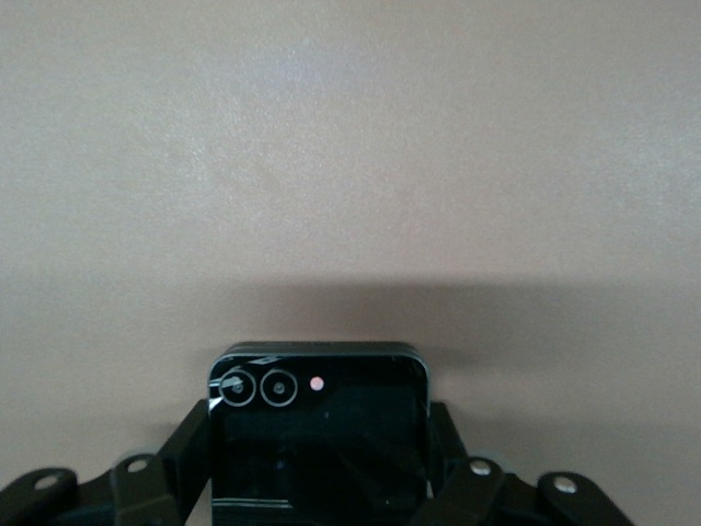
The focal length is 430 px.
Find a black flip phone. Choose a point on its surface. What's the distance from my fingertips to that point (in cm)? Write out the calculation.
Where the fingertips would meet: pixel (325, 419), depth ≈ 16.4 cm
Black flip phone: pixel (320, 424), depth ≈ 13.5 cm
Forward = object depth − fingertip depth = 13.5 − 16.4 = -2.9 cm
Right of the fingertips ≈ 0.0 cm
Down from the fingertips ≈ -0.9 cm
Total distance = √(forward² + right² + down²) = √((-2.9)² + 0.0² + (-0.9)²) = 3.0 cm
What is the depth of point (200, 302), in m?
0.149
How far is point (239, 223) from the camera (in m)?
0.147
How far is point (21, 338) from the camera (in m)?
0.150
